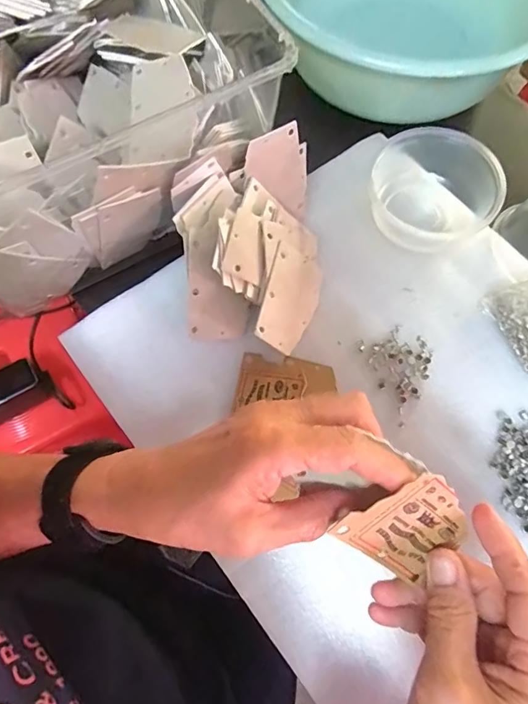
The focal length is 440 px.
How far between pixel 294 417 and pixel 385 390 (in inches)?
6.79

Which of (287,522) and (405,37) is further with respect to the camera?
(405,37)

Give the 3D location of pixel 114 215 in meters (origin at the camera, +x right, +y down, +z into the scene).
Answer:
(-0.113, -0.099, 0.347)

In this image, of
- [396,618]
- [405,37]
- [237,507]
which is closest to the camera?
[237,507]

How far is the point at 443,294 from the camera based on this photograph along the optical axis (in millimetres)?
395

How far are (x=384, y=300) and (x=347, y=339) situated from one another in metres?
0.05

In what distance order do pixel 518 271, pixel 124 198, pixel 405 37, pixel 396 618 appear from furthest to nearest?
pixel 405 37 → pixel 518 271 → pixel 124 198 → pixel 396 618

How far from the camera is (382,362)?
364 mm

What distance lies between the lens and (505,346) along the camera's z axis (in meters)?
0.37

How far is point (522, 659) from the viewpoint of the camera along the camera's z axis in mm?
183

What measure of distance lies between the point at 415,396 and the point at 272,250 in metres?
0.17

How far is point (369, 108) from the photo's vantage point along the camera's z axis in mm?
460

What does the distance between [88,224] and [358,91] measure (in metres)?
0.28

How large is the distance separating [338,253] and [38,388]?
46.5 cm

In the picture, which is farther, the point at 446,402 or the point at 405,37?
the point at 405,37

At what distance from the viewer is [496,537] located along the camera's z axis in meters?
0.21

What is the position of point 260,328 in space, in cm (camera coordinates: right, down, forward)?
(-0.1, -1.4, 34.2)

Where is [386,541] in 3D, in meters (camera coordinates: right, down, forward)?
(0.063, 0.099, 0.214)

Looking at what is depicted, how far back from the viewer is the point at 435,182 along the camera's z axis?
0.42 m

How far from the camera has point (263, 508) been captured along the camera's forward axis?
0.20 m

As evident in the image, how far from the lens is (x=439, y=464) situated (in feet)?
1.08

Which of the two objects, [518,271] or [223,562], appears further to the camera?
[518,271]

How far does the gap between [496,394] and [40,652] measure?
0.36 m
